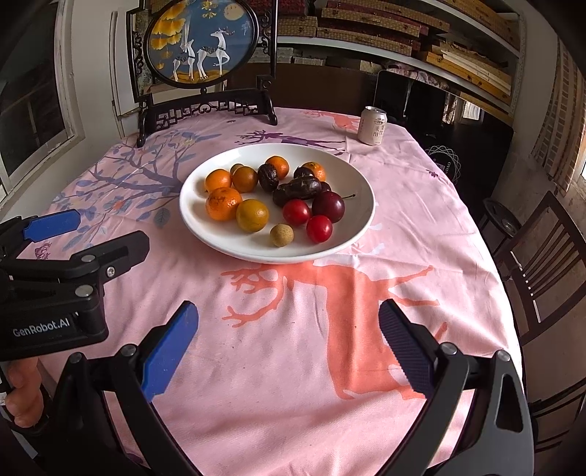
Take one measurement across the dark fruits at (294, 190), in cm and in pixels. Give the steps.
Real size ≈ 6.5 cm
Edges: (272, 197), (321, 183)
Size in the image = √((321 − 272)² + (197 − 183)²) = 51 px
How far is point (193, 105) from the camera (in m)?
0.510
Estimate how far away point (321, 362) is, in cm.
16.9
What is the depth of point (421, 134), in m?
2.169
